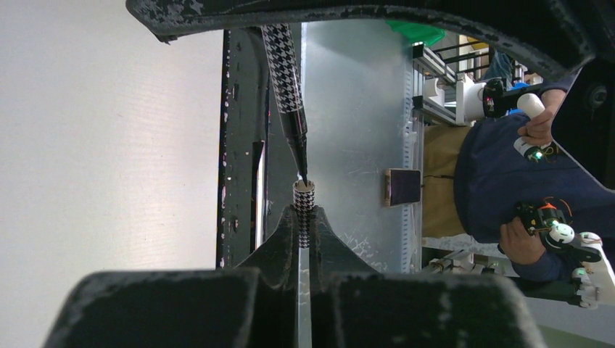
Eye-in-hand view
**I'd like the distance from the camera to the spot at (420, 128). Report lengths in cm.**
76.4 centimeters

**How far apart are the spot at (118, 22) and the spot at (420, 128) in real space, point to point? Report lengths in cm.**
66.4 centimeters

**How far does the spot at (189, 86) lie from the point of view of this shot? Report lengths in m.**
0.317 meters

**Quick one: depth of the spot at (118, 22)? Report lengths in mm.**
267 millimeters

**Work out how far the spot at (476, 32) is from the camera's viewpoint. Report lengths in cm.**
7.5 centimeters

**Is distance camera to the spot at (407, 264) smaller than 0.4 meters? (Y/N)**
N

